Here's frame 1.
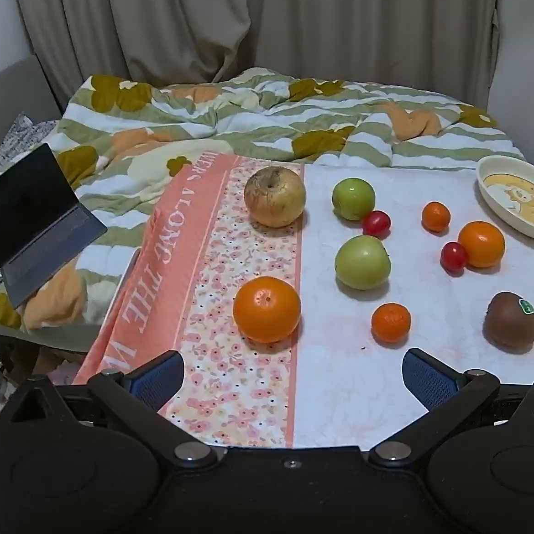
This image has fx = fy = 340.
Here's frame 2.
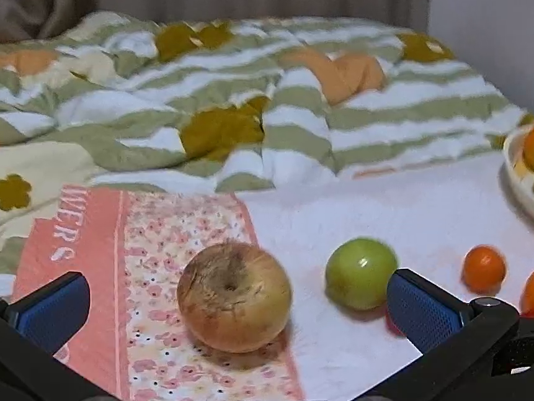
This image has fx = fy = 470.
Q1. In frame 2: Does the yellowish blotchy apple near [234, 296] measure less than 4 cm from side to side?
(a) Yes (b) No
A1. (b)

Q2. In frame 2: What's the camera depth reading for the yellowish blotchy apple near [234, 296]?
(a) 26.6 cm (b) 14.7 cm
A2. (a)

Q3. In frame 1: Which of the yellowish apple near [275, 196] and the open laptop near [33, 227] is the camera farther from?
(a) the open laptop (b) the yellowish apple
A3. (a)

